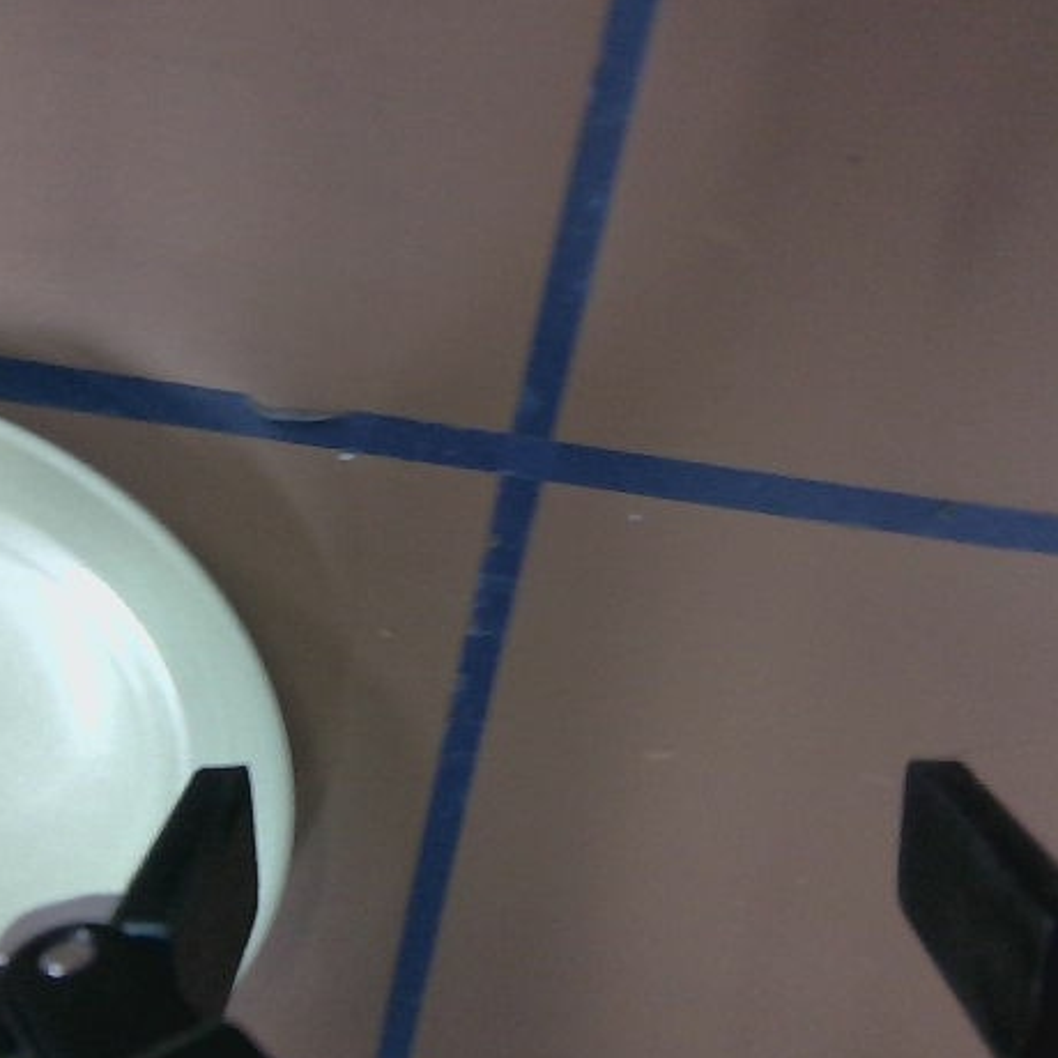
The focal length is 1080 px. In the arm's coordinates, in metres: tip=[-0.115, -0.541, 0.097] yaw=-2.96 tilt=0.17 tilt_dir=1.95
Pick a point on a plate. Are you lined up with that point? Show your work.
Plate: at (5, 658)
Where the gripper would land: (539, 541)
Gap right in the picture: about -0.125 m
Gap up in the picture: about -0.023 m
Picture right, in the arm's axes = (cos(yaw), sin(yaw)) = (cos(-2.96), sin(-2.96)) = (-0.984, -0.181)
Picture up, in the arm's axes = (-sin(yaw), cos(yaw)) = (0.181, -0.984)
Move = gap right * picture right + gap up * picture up = -0.125 * (-0.984, -0.181) + (-0.023) * (0.181, -0.984) = (0.119, 0.045) m
Target = tip + move = (-0.115, -0.541) + (0.119, 0.045) = (0.004, -0.496) m
Length of the move = sqrt(0.119^2 + 0.045^2) = 0.127 m
Lined up (within 0.02 m)? 0.127 >= 0.02, so no
